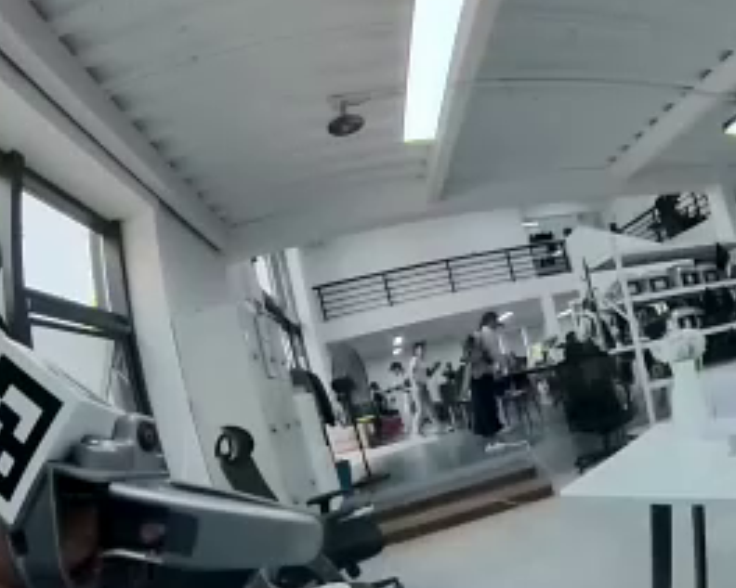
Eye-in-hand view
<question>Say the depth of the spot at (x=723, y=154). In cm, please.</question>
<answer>368.1 cm</answer>
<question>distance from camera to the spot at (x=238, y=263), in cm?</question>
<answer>435.8 cm</answer>
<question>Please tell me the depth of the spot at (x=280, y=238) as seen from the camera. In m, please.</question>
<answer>3.929 m</answer>
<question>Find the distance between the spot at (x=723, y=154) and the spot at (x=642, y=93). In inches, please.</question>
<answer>78.2 in</answer>
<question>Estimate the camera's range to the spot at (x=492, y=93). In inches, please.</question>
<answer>110.9 in</answer>
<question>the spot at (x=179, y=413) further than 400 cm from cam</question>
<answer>no</answer>
